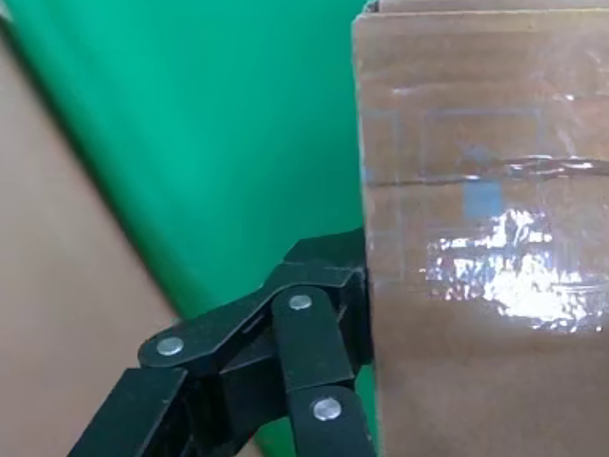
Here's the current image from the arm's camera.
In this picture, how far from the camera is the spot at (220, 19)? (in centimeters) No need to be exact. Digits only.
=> 39
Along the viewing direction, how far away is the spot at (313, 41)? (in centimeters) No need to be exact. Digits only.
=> 39
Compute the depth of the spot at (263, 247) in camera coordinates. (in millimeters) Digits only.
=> 404
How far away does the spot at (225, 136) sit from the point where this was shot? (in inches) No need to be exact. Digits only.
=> 16
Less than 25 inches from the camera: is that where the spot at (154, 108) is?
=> Yes
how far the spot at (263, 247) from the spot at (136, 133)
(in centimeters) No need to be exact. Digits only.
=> 9
